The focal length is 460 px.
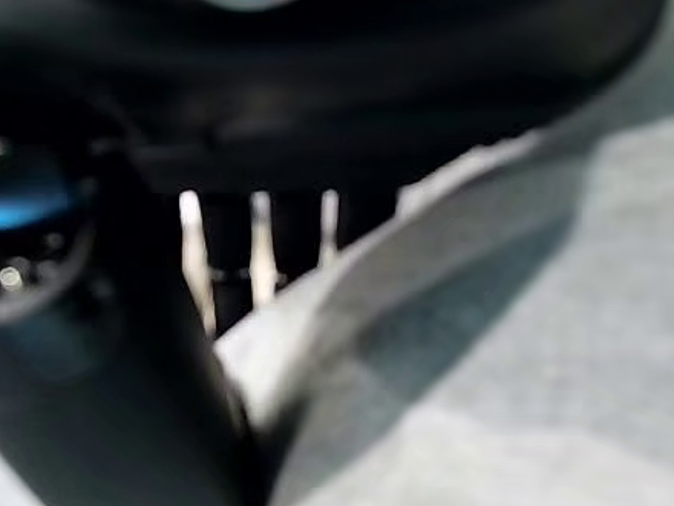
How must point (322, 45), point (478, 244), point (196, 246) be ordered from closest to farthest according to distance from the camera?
point (322, 45) → point (478, 244) → point (196, 246)

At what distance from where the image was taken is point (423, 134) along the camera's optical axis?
0.065m

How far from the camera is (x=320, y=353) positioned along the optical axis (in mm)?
82

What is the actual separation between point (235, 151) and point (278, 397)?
0.152 ft

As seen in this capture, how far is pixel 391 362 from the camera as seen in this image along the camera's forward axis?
7.2cm

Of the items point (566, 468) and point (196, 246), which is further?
point (196, 246)

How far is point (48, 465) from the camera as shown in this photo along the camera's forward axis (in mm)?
60

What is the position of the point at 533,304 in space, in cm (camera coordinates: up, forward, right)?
(-0.7, 6.4, 2.6)

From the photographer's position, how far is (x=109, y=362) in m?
0.054

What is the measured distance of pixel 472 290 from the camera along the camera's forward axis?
0.228ft

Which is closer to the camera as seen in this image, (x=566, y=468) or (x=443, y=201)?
(x=566, y=468)

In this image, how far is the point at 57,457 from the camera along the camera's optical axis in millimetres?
59

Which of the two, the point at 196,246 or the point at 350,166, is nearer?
the point at 350,166

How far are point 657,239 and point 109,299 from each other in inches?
2.61

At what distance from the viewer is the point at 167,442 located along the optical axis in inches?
2.53

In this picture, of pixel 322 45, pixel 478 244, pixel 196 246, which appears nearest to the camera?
pixel 322 45

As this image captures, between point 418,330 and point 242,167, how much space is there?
3.6 cm

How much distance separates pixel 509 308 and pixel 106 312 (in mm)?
53

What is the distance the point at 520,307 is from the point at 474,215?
0.017m

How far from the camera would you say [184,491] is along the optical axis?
0.070 meters

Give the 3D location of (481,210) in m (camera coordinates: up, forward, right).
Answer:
(0.006, 0.076, 0.022)

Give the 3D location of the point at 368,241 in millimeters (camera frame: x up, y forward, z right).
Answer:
(2, 90, 6)
